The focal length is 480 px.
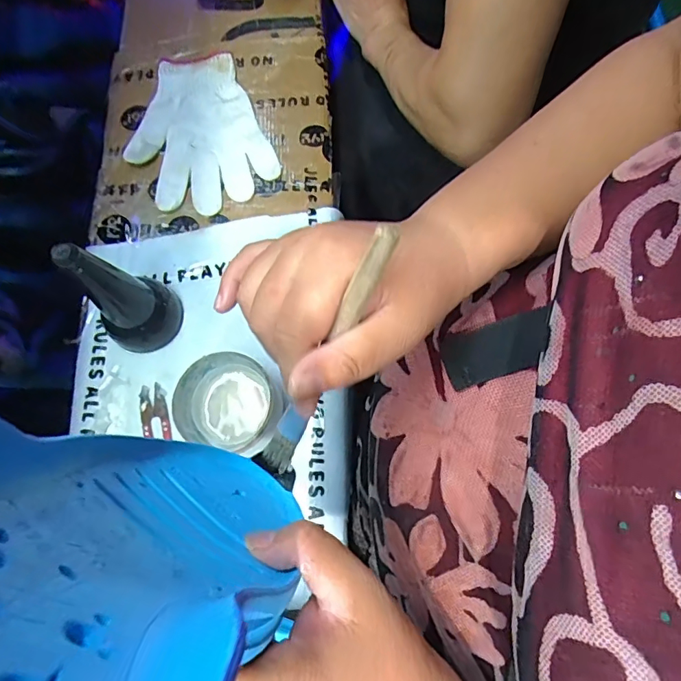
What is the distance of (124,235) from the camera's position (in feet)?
1.62

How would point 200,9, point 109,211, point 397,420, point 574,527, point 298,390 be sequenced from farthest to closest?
point 200,9 → point 109,211 → point 397,420 → point 298,390 → point 574,527

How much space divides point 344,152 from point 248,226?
0.25 metres

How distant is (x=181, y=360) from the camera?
458 millimetres

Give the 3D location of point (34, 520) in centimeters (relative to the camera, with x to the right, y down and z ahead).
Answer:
(-7.8, 4.6, 12.3)

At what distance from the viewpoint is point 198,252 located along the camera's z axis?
48.5cm

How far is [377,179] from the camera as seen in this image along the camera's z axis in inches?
26.90

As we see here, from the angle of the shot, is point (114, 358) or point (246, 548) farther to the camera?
point (114, 358)

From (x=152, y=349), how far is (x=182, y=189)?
174 mm

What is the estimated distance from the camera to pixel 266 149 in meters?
0.52

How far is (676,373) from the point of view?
0.15 m

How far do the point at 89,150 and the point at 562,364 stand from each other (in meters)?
0.56

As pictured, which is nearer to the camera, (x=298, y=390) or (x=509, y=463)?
(x=298, y=390)

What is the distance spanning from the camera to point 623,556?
0.489 ft

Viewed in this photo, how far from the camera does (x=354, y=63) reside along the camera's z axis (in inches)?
25.99

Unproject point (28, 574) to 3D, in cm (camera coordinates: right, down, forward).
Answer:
(-6.6, 5.0, 10.2)

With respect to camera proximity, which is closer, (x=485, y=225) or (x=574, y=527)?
(x=574, y=527)

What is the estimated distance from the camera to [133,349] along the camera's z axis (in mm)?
451

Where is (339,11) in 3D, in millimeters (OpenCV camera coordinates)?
(-1, -403, 589)

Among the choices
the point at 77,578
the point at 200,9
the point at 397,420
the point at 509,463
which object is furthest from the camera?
the point at 200,9

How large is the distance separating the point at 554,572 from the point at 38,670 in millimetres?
156

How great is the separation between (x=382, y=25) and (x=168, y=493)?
0.58 m
